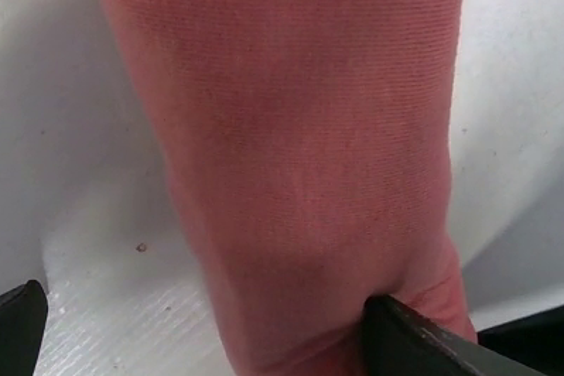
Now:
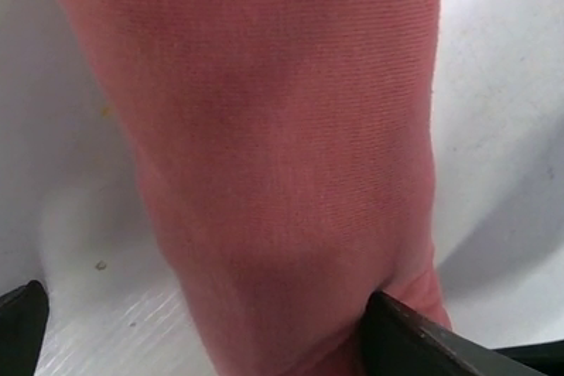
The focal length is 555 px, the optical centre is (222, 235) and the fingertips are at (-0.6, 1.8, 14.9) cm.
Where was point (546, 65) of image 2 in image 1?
out of view
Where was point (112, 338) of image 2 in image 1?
[147, 320]
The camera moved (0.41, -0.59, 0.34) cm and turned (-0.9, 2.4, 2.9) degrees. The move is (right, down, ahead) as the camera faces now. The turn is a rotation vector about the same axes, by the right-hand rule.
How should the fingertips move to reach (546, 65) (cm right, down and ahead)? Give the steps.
In image 1: out of view, so can't triangulate
Depth ~ 18.7 cm
Right of the camera ~ 11.1 cm
Down from the camera ~ -5.8 cm
From the fingertips = (right, down, depth) - fingertips = (11.1, -5.8, 18.7) - (-0.6, 1.8, 14.9) = (11.7, -7.6, 3.8) cm
Would the fingertips close on that exact spot? no
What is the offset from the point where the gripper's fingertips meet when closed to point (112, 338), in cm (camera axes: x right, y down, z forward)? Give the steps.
In image 1: (147, 320)
Lens distortion: small
With the camera's turn undone = (147, 320) rotated by (0.9, -2.4, -2.9) degrees = (128, 316)
Parallax in y = 316 - 338 = -22 px
Pixels from centre = 316 - 235 = 81 px
Depth = (focal length * move down - pixels from centre * move ahead) / parallax = (555 * (-0.59) - 81 * 0.34) / (-22) = (-327.45 - 27.54) / (-22) = -354.99 / (-22) = 16.1 cm
Right of the camera = (x - centre x) * depth / focal length = (112 - 222) * 16.1 / 555 = -3.2 cm
Down from the camera = (y - centre y) * depth / focal length = (338 - 235) * 16.1 / 555 = 3.0 cm
From the fingertips = (right, down, depth) - fingertips = (-3.2, 3.0, 16.1) - (-0.6, 1.8, 14.9) = (-2.6, 1.2, 1.2) cm
Would the fingertips close on that exact spot? maybe
